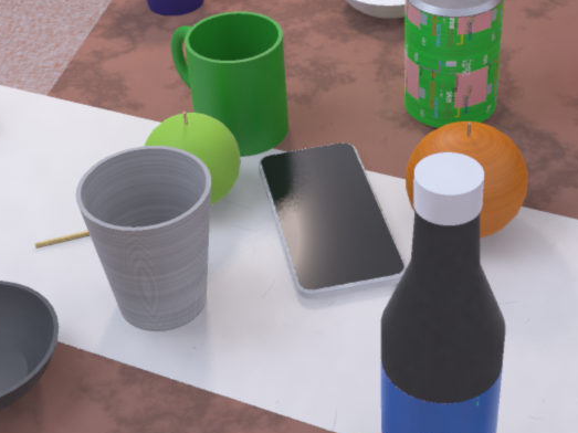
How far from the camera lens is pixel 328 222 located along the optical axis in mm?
824

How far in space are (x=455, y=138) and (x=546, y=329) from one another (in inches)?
5.52

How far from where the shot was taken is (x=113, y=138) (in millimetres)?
932

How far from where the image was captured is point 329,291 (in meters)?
0.773

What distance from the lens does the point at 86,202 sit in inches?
28.70

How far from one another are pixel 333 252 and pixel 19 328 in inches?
8.58

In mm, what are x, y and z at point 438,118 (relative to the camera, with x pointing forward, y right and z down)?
(906, 117, -77)

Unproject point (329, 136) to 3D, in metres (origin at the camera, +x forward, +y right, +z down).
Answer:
(0.918, 0.033, -0.064)

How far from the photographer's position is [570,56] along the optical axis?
0.987 m

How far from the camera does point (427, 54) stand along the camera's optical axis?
87.4 cm

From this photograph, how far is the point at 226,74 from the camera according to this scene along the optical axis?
0.855 metres

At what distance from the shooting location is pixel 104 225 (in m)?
0.692
